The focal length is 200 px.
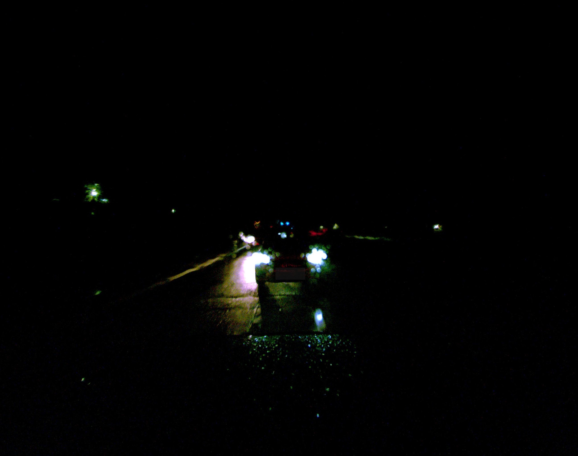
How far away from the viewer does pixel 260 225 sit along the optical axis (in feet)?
235

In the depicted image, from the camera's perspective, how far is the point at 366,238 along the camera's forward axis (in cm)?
2156

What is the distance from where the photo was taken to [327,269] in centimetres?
835

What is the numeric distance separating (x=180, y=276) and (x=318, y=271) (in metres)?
5.17

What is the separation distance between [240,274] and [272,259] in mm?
3165

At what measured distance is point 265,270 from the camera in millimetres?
5013

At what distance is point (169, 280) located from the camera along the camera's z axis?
22.2ft

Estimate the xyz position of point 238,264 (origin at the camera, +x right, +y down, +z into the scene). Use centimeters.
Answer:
(-254, 170, 1003)

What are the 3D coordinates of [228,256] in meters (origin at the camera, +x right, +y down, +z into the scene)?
(-4.08, 1.74, 13.31)

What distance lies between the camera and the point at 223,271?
28.2ft

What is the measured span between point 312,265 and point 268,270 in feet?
4.26

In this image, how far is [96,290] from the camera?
230 inches

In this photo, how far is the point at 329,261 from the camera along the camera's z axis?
10.5m

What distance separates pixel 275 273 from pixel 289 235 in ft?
7.18

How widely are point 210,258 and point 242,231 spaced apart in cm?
5628

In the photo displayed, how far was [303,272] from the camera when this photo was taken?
5214mm

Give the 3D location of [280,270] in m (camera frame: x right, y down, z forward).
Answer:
(-0.24, 1.05, 5.23)

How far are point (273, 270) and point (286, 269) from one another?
349mm
